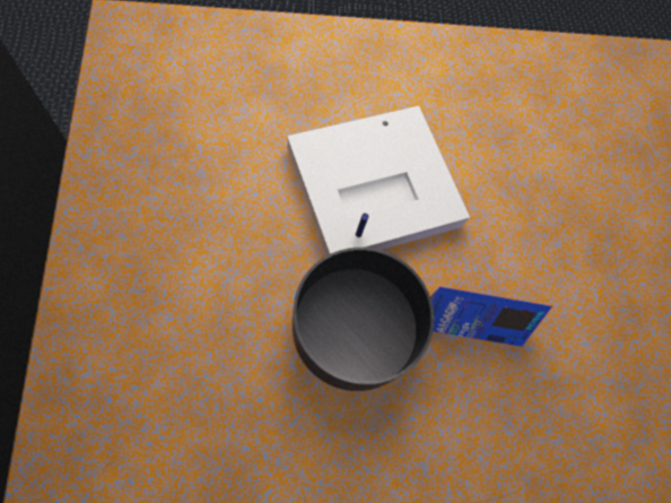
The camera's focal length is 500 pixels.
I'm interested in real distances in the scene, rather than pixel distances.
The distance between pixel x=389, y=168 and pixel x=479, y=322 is 16.6 cm.
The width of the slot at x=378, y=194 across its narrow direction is 3.1 cm.
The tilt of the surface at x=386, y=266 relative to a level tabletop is 89°.
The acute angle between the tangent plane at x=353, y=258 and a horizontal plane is 89°.
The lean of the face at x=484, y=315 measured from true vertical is 23°.
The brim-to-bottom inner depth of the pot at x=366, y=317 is 4.4 cm.
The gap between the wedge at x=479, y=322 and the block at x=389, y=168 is 6.2 cm.
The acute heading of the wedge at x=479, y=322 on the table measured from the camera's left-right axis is 8°.
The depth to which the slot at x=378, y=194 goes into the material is 0.9 cm.
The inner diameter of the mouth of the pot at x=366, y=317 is 10.8 cm.
